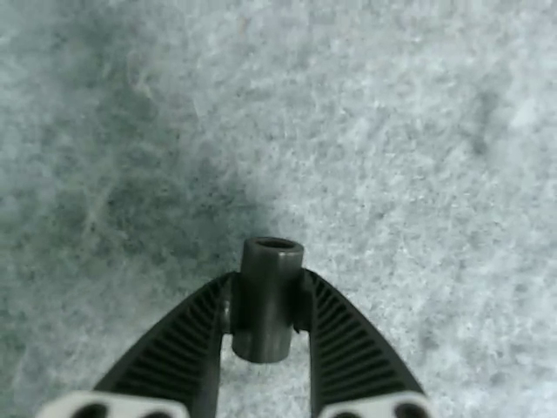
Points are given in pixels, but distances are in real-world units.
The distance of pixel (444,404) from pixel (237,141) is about 5in.
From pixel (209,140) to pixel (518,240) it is 5in.
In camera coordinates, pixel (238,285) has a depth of 5in.
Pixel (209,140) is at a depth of 6in.
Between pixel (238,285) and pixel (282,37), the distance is 4in.
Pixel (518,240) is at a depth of 6in.
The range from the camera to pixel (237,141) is 6in.
